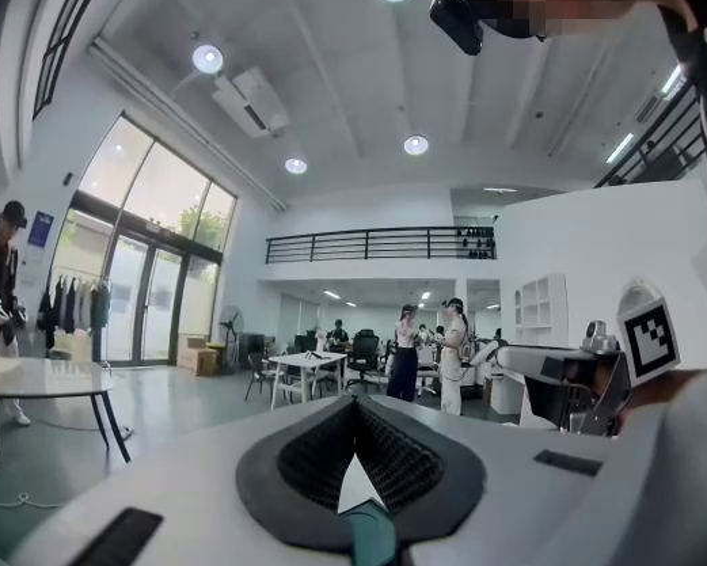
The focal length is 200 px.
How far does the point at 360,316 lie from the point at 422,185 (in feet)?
15.803

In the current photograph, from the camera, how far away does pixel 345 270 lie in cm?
472.2

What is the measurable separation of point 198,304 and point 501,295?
6.494 meters

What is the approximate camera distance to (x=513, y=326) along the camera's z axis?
3105 mm

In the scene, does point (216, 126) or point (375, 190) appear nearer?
point (216, 126)

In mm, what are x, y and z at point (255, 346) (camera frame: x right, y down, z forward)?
(-2292, 1482, 4389)

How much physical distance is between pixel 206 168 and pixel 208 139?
2.426ft

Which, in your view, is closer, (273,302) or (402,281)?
(402,281)

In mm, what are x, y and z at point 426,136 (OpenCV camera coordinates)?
(1893, -3829, 4573)

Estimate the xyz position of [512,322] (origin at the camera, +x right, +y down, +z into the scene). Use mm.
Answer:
(2894, 687, 3152)

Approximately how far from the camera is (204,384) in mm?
2674

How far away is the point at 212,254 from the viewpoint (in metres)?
4.181

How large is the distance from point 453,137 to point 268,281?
6.301 meters

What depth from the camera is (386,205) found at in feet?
16.545

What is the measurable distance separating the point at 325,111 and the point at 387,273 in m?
3.923

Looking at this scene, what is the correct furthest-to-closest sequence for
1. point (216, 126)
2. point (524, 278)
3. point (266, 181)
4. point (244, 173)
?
1. point (266, 181)
2. point (244, 173)
3. point (216, 126)
4. point (524, 278)

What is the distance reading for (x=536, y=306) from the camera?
85.37 inches

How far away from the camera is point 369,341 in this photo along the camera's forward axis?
12.595 feet

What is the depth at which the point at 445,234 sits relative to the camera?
178.48 inches

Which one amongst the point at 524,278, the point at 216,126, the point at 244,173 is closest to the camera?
the point at 524,278

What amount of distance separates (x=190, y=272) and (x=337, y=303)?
16.624 feet

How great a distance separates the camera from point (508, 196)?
5.505m

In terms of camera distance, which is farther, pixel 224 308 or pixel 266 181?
pixel 266 181
